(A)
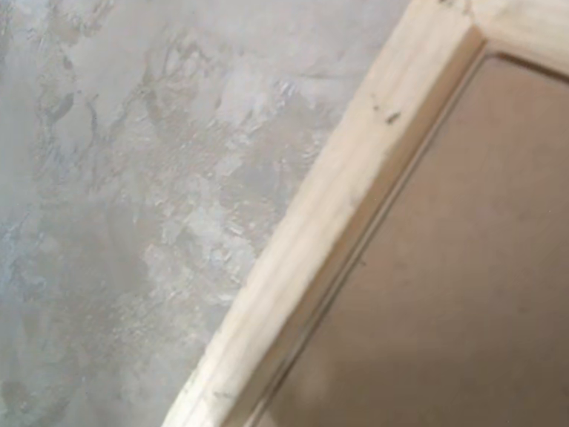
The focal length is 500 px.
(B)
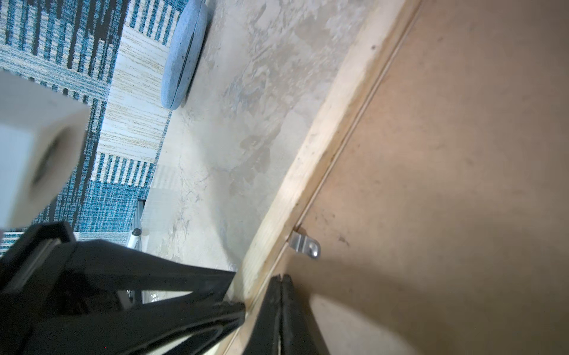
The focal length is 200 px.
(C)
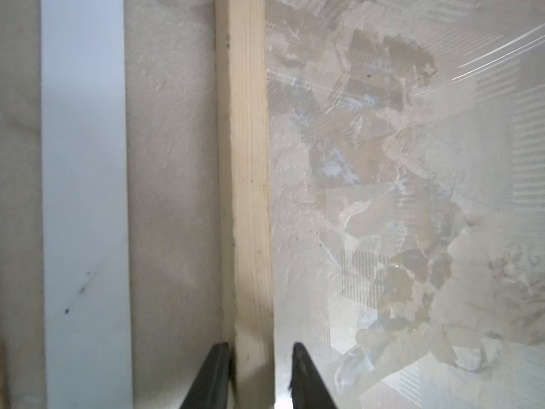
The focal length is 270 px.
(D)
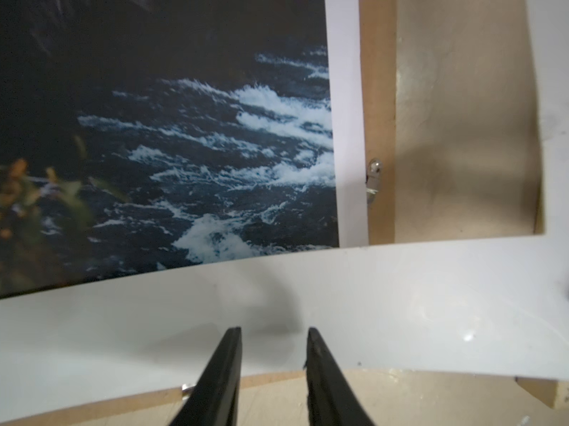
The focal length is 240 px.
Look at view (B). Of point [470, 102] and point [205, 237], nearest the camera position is point [470, 102].
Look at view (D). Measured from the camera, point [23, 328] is 9.9cm away.
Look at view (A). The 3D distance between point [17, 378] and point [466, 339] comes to 18.5cm.
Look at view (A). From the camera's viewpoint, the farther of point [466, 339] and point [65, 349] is point [65, 349].
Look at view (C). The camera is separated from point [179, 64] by 10.4cm.
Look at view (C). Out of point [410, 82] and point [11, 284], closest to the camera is point [11, 284].
